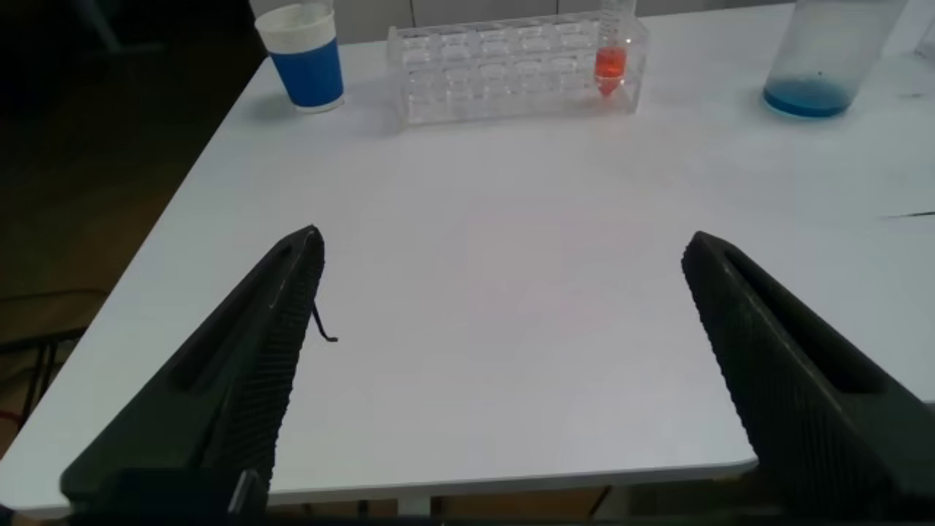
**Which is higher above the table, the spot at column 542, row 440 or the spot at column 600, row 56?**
The spot at column 600, row 56

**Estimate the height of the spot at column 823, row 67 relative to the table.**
0.049 meters

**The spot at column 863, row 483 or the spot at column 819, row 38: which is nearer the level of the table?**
The spot at column 819, row 38

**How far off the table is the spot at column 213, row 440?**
0.183 meters

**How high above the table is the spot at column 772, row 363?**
0.168 meters

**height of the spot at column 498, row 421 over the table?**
0.000 meters

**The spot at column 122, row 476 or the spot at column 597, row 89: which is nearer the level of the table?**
The spot at column 597, row 89

